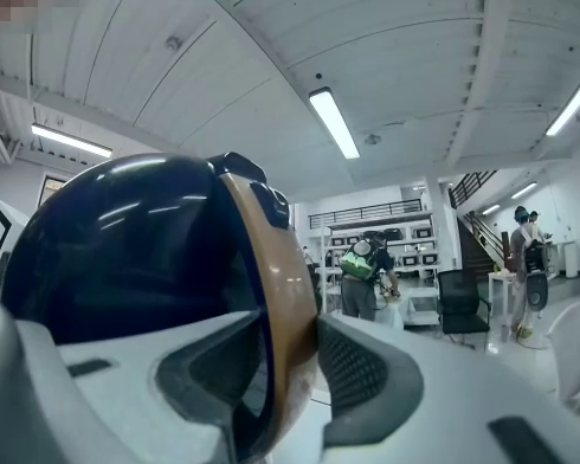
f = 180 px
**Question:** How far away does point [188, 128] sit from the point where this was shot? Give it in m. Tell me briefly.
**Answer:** About 1.92 m.

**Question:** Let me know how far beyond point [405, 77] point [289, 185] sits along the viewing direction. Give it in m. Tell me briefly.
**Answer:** 2.42 m farther.

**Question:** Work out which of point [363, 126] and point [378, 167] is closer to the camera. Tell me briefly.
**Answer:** It's point [363, 126].

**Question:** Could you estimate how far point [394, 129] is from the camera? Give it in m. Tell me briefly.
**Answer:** Its depth is about 1.98 m.

